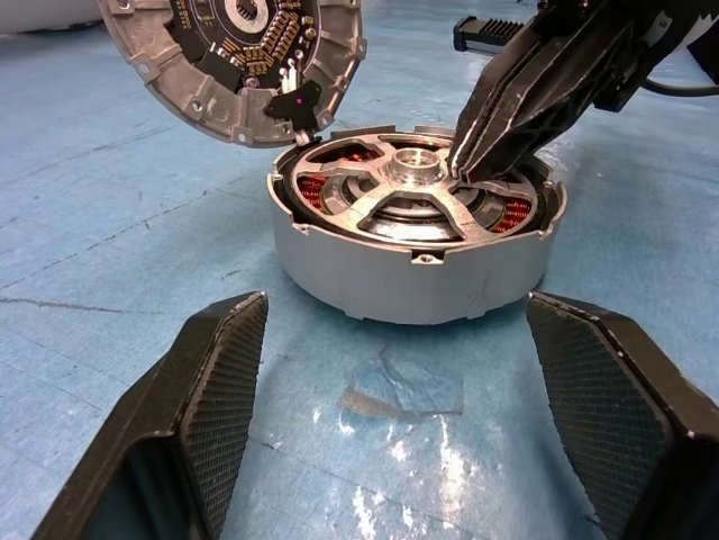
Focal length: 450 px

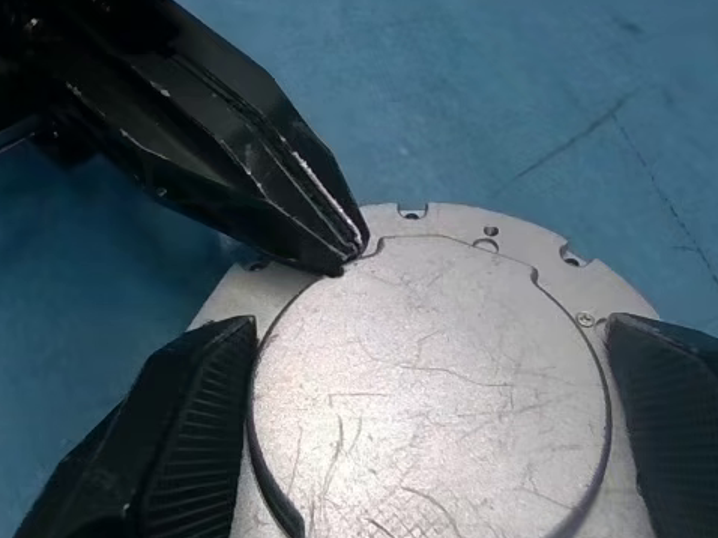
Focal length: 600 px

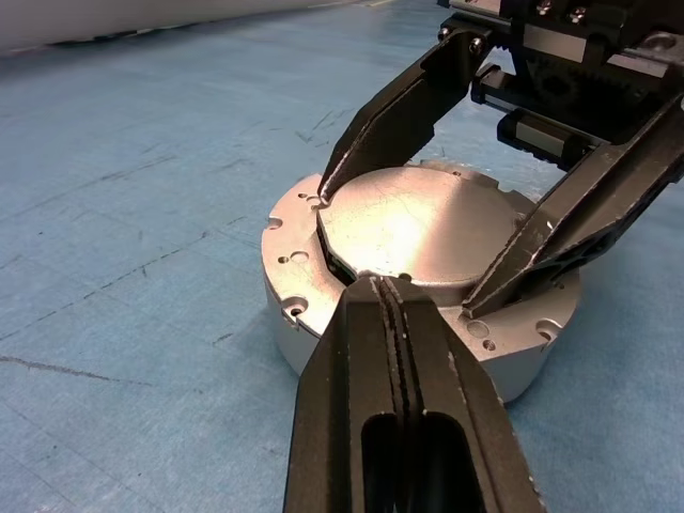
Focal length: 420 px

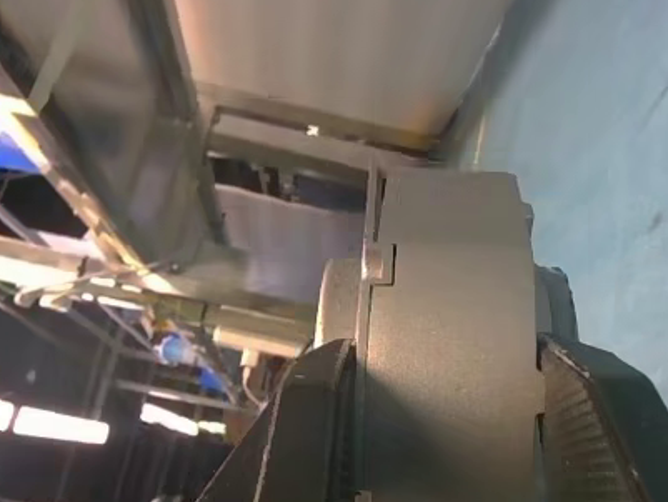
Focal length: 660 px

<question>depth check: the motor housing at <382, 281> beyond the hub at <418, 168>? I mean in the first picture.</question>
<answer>No.</answer>
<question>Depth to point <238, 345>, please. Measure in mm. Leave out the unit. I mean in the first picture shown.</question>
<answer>92</answer>
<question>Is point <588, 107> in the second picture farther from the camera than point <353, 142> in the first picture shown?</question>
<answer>Yes.</answer>
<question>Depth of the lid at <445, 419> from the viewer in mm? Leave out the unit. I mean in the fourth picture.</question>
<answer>90</answer>
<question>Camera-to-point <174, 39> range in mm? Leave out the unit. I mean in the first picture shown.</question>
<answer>135</answer>
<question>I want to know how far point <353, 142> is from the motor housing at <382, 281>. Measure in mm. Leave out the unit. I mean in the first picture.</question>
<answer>73</answer>
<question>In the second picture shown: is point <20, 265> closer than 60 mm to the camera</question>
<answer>No.</answer>
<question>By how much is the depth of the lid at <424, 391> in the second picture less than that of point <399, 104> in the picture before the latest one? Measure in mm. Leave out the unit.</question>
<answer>45</answer>
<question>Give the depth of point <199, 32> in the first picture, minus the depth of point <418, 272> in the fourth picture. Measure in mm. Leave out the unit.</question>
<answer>40</answer>
